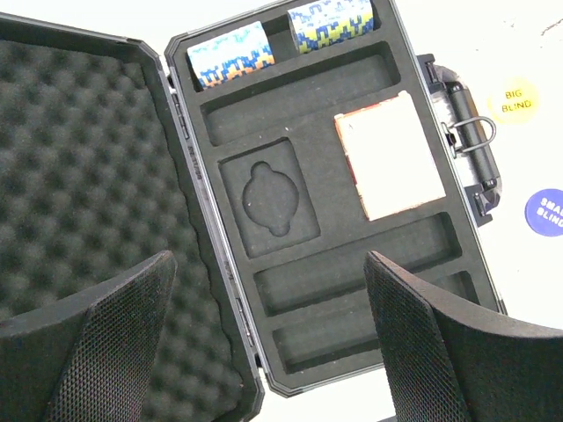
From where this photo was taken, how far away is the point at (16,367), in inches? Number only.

2.4

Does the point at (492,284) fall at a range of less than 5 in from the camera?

Nope.

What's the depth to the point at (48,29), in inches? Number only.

9.8

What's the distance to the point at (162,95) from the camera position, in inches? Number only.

12.0

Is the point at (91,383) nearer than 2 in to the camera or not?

Nope.

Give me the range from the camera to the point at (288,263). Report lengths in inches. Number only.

12.3

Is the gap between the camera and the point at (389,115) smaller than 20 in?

Yep.

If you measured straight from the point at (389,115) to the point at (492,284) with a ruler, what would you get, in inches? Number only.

6.5

